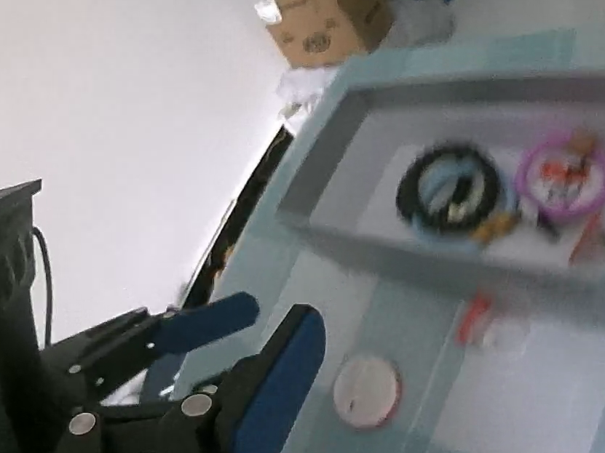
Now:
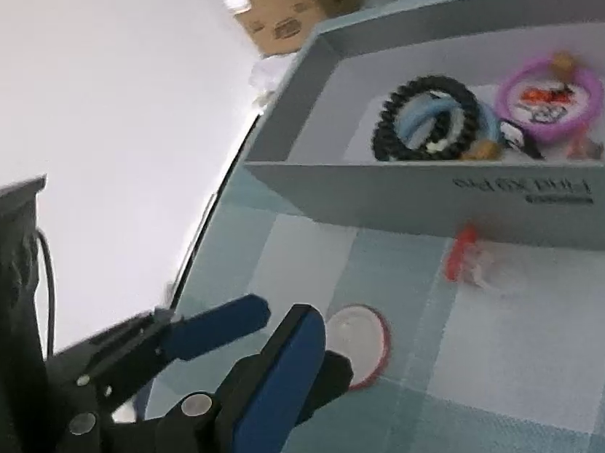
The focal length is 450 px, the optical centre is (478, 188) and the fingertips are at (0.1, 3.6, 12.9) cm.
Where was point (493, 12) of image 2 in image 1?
[518, 88]
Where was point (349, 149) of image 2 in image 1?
[374, 197]
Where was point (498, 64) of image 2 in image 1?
[521, 134]
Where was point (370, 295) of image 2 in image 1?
[385, 346]
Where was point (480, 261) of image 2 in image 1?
[490, 327]
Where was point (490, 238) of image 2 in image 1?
[501, 304]
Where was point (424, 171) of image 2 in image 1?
[443, 240]
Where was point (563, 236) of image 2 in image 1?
[567, 312]
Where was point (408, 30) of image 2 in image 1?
[436, 93]
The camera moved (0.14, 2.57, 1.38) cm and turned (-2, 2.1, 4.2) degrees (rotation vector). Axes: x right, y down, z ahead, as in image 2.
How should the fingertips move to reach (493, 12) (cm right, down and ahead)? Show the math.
Same point in image 1: (518, 88)
Lens distortion: too large to triangulate
Estimated depth ~ 20.3 cm
Right of the camera ~ 0.7 cm
Down from the camera ~ -8.4 cm
From the fingertips = (right, down, depth) - fingertips = (0.7, -8.4, 20.3) - (0.1, 3.6, 12.9) = (0.6, -12.0, 7.4) cm
Would the fingertips close on that exact spot? no
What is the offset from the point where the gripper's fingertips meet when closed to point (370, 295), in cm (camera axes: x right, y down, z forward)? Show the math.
Same point in image 1: (385, 346)
Lens distortion: too large to triangulate
Estimated depth ~ 21.0 cm
Right of the camera ~ -5.2 cm
Down from the camera ~ 5.2 cm
From the fingertips = (right, down, depth) - fingertips = (-5.2, 5.2, 21.0) - (0.1, 3.6, 12.9) = (-5.3, 1.6, 8.1) cm
Would the fingertips close on that exact spot? no
